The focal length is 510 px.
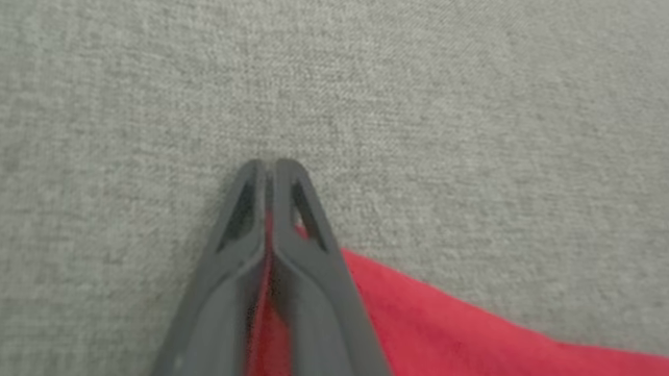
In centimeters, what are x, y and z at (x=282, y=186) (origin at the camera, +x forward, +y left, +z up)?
(8.8, 0.9, 0.0)

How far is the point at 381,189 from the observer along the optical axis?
10.5cm

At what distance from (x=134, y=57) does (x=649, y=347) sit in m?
0.124

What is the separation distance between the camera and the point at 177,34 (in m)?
0.097

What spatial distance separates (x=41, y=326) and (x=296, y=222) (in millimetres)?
42

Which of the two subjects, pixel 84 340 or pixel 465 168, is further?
pixel 465 168

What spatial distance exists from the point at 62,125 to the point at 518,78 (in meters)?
0.114

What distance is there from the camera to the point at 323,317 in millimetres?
69

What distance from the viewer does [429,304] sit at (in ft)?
0.317

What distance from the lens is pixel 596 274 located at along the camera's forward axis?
123mm

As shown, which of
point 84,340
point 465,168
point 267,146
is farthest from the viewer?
point 465,168

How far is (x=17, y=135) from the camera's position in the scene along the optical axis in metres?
0.074

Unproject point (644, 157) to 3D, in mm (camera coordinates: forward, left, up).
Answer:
(151, -85, 9)

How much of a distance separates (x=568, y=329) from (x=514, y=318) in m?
0.014

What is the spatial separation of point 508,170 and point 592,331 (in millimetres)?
37

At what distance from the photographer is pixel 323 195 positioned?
0.098 metres

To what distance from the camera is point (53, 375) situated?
65 mm

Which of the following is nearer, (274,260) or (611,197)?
(274,260)

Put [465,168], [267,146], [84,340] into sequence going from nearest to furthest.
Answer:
[84,340], [267,146], [465,168]

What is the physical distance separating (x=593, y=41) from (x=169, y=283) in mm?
153

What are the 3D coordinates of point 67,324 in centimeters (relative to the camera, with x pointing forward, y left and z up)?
(6.6, 3.6, -1.9)

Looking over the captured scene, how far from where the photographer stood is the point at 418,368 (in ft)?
0.302

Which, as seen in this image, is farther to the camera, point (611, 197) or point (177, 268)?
point (611, 197)
